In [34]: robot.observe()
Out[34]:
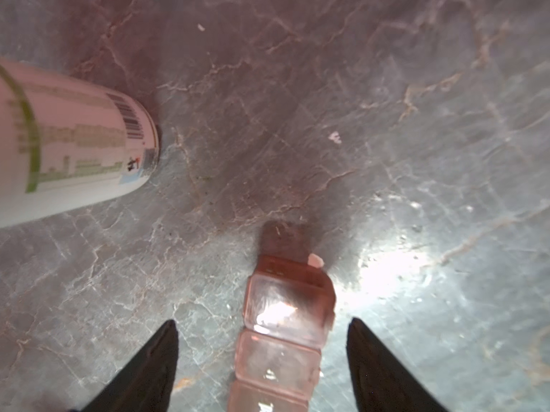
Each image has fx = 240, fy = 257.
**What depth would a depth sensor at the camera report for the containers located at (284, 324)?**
0.110 metres

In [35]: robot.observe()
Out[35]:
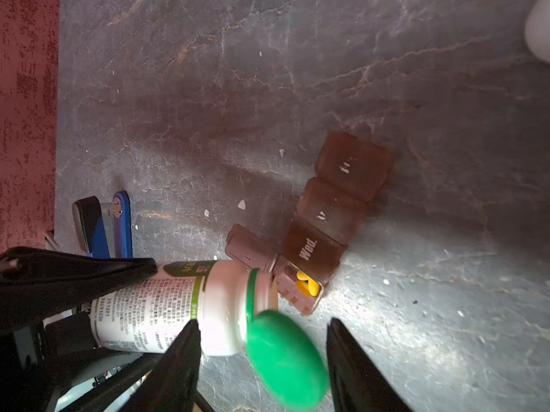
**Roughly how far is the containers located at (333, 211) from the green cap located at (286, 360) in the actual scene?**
0.081 metres

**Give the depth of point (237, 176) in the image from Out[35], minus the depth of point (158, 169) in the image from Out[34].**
0.092 metres

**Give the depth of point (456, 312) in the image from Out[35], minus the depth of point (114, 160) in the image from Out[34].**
0.052 metres

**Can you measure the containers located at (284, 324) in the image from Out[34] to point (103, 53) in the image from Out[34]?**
0.155 metres

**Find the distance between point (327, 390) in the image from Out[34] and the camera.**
0.145 metres

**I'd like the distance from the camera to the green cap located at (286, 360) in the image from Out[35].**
0.109 metres

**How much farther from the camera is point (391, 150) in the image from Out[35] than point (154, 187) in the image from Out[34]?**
0.023 metres

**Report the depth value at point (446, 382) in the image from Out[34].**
0.134 metres

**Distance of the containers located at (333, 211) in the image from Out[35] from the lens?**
0.153 metres

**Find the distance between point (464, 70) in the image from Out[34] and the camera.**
0.102 metres

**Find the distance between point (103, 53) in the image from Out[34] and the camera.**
0.118 metres

